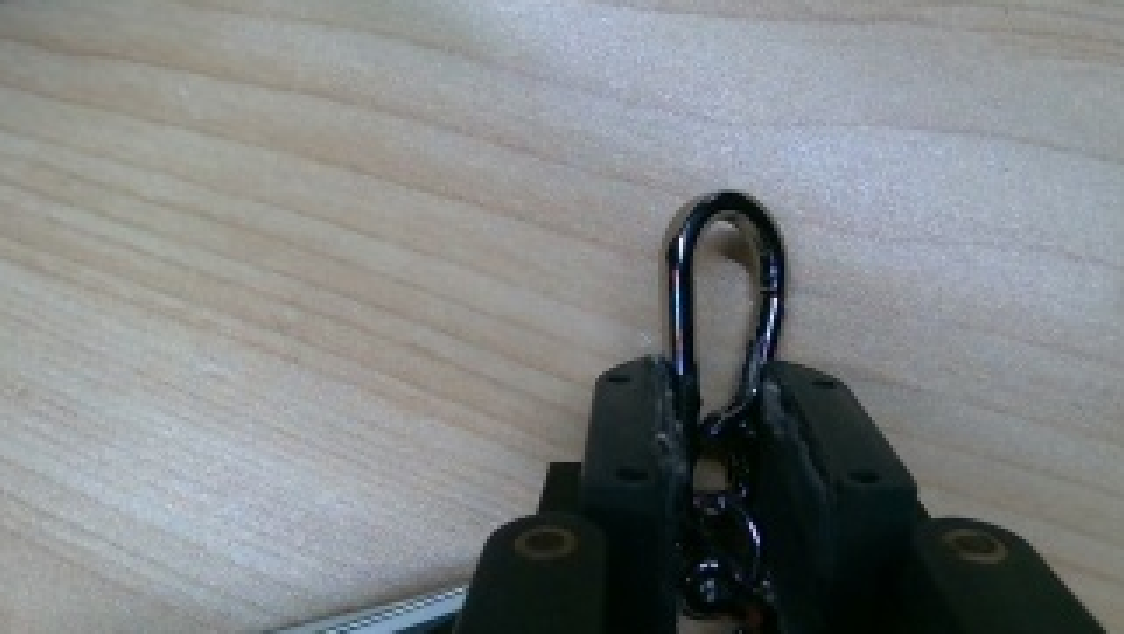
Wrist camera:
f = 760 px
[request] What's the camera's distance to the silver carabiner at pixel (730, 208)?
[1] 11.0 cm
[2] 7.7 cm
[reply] 1
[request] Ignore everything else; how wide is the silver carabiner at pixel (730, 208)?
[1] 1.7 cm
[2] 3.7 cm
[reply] 1
